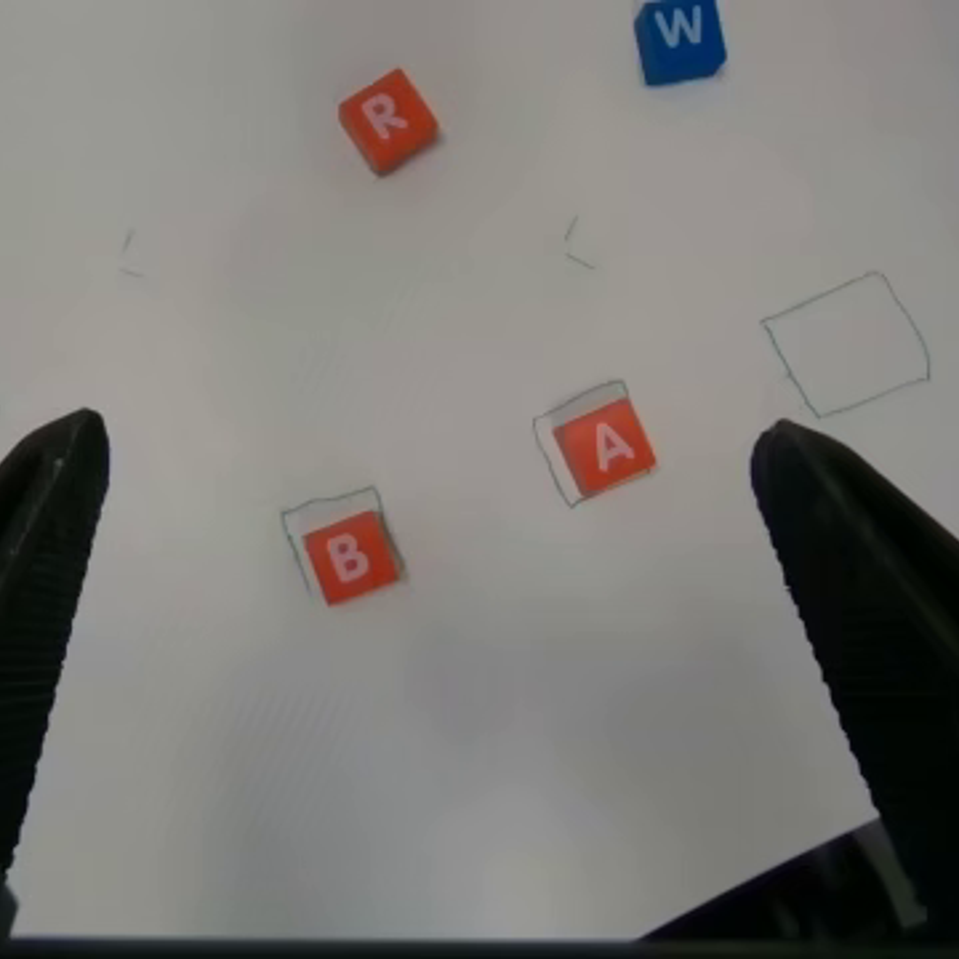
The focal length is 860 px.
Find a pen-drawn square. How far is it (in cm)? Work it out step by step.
Location: (848, 342)
Endpoints: (792, 374), (911, 320)
Size in pixels = sqrt((911 - 792)^2 + (374 - 320)^2) = 131 px
Physical size: about 5.7 cm
Depth = focal length * physical size / size in pixels = 860 * 5.7 / 131 = 37.4 cm
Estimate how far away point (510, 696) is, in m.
0.348
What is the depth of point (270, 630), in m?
0.348
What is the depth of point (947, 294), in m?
0.363
